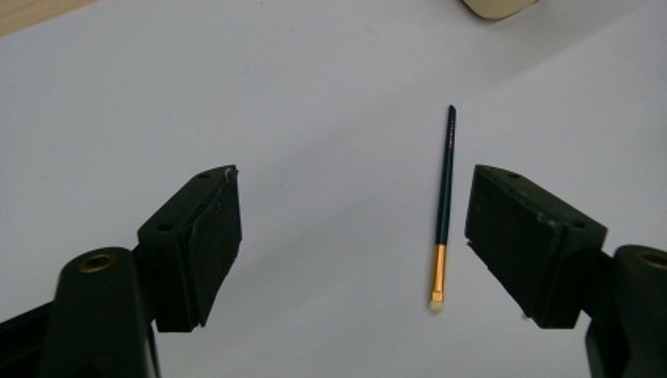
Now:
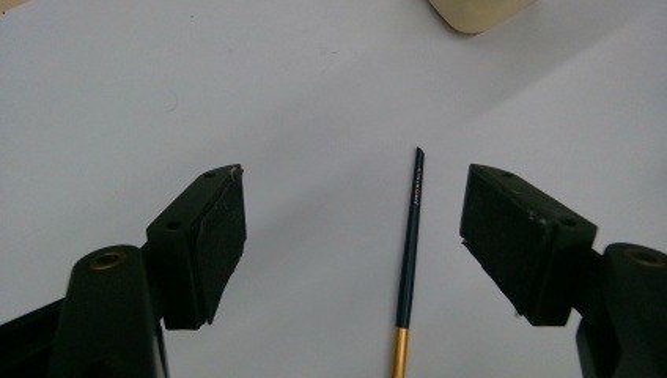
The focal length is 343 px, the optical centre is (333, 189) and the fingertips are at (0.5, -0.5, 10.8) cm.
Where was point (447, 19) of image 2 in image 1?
[472, 7]
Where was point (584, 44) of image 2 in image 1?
[589, 32]
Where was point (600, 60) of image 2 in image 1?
[603, 45]
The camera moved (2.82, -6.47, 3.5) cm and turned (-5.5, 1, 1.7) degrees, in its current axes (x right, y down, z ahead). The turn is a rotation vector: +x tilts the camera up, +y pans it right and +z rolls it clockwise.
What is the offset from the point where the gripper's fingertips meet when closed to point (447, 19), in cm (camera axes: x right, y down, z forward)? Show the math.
Match in image 1: (472, 7)
Lens distortion: small
Corrected for the turn = (472, 7) rotated by (5.5, -1, -1.7) degrees = (467, -40)
Shift in y = -40 - 19 = -59 px
Pixels from centre = -40 - 189 = -229 px
Depth = (focal length * move down - pixels from centre * move ahead) / shift = (343 * (-6.47) - (-229) * 3.5) / (-59) = (-2219.21 - (-801.5)) / (-59) = -1417.71 / (-59) = 24.0 cm
Right of the camera = (x - centre x) * depth / focal length = (447 - 333) * 24.0 / 343 = 8.0 cm
Down from the camera = (y - centre y) * depth / focal length = (19 - 189) * 24.0 / 343 = -11.9 cm
From the fingertips = (right, down, depth) - fingertips = (8.0, -11.9, 24.0) - (0.5, -0.5, 10.8) = (7.5, -11.4, 13.2) cm
Is that point where the fingertips would close? no
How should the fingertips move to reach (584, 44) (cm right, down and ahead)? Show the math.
Match in image 1: (589, 32)
Lens distortion: small
Corrected for the turn = (589, 32) rotated by (5.5, -1, -1.7) degrees = (587, -15)
Shift in y = -15 - 44 = -59 px
Pixels from centre = -15 - 189 = -204 px
Depth = (focal length * move down - pixels from centre * move ahead) / shift = (343 * (-6.47) - (-204) * 3.5) / (-59) = (-2219.21 - (-714)) / (-59) = -1505.21 / (-59) = 25.5 cm
Right of the camera ~ 18.9 cm
Down from the camera ~ -10.9 cm
From the fingertips = (right, down, depth) - fingertips = (18.9, -10.9, 25.5) - (0.5, -0.5, 10.8) = (18.4, -10.4, 14.7) cm
Is that point where the fingertips would close? no
